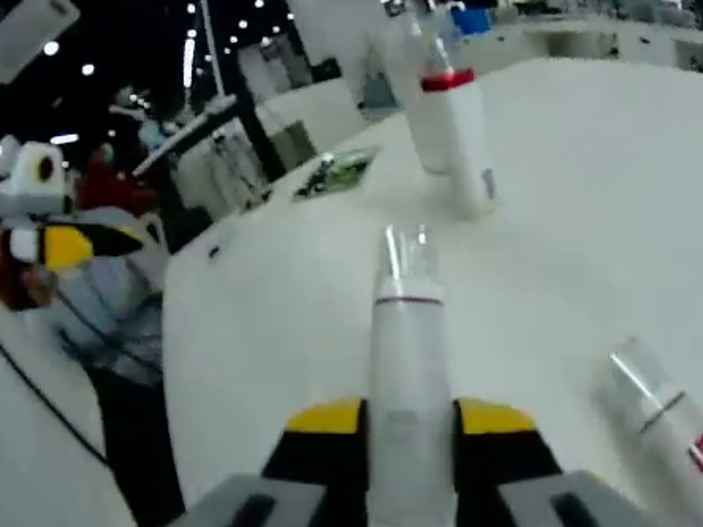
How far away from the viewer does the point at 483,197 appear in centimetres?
27.0

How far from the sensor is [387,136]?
22.43 inches

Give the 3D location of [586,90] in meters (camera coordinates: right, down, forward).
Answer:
(0.423, -0.327, 0.440)

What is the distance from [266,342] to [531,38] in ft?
9.157

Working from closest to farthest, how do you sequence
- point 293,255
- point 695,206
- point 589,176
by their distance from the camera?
1. point 695,206
2. point 589,176
3. point 293,255

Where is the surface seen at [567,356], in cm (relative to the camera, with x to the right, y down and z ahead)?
(11.9, 5.5, 15.2)

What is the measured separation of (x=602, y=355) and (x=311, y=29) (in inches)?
201.42

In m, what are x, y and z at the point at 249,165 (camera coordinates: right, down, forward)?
(-0.652, -0.596, 1.941)

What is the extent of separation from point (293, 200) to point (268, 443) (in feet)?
1.241

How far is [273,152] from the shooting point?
0.888 metres

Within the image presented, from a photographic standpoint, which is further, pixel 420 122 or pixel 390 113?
pixel 390 113

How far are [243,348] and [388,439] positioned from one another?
21.9 cm

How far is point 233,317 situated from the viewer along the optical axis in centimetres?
32.6

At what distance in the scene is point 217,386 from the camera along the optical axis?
25.7 centimetres

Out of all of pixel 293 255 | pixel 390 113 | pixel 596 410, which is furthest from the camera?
pixel 390 113

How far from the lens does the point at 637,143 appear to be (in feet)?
0.866

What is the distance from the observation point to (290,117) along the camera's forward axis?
6.239ft

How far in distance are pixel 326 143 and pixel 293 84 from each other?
3465mm

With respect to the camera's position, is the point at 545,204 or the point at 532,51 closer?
the point at 545,204

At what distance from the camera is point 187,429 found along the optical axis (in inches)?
9.10

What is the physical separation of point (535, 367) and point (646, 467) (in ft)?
0.291

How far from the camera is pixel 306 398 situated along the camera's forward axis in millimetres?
214

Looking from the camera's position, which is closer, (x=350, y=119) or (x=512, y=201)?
(x=512, y=201)
